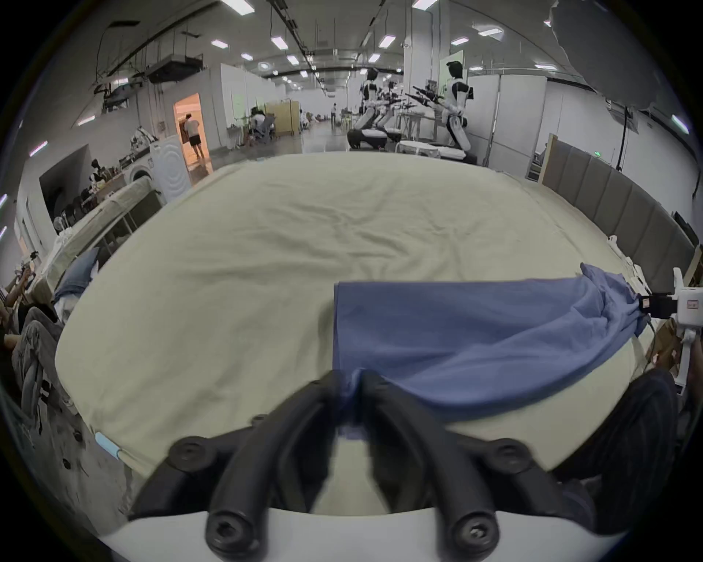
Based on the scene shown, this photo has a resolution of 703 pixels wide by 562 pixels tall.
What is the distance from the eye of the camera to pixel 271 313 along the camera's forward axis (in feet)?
0.699

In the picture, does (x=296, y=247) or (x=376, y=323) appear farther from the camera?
(x=296, y=247)

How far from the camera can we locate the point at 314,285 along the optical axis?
0.242 m

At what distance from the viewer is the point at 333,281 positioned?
247mm

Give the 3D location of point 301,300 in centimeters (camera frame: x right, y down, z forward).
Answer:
(-5.5, 2.1, 22.6)

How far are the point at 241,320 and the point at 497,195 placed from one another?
76.2 centimetres

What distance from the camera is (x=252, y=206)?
420mm

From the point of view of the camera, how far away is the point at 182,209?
47.5cm

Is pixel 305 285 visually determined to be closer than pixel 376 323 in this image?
No

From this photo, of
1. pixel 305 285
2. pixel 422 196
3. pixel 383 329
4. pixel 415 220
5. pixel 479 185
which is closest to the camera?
pixel 383 329

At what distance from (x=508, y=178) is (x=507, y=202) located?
1.752 feet

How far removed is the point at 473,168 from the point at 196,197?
1228 mm

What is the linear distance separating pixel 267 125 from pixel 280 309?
7.336 metres

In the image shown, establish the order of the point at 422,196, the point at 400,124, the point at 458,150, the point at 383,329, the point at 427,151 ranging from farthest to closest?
the point at 400,124 → the point at 458,150 → the point at 427,151 → the point at 422,196 → the point at 383,329

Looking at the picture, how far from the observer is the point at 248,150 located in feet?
14.752

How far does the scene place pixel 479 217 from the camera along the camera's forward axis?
0.389 m

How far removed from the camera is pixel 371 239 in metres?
0.311

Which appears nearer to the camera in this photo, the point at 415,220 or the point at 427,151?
the point at 415,220

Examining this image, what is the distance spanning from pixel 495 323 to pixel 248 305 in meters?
0.267

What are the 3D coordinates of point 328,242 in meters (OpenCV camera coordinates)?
(-0.035, -0.059, 0.305)

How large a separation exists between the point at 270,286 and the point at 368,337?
5.45 inches

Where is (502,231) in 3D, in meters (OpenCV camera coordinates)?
(0.318, -0.108, 0.356)

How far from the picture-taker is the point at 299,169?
643mm
